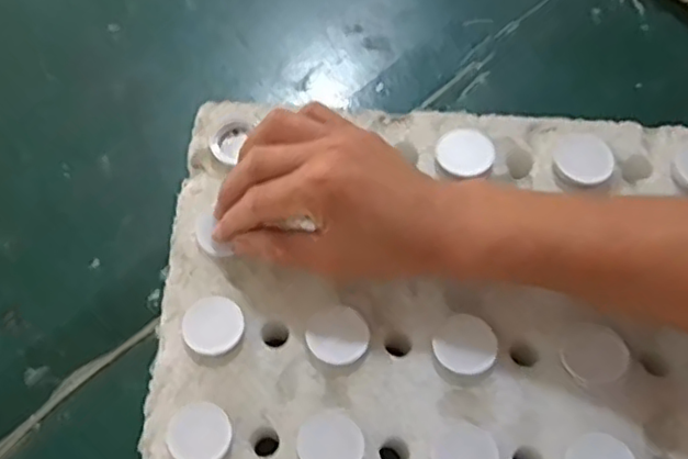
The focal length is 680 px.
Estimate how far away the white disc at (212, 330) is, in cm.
38.4
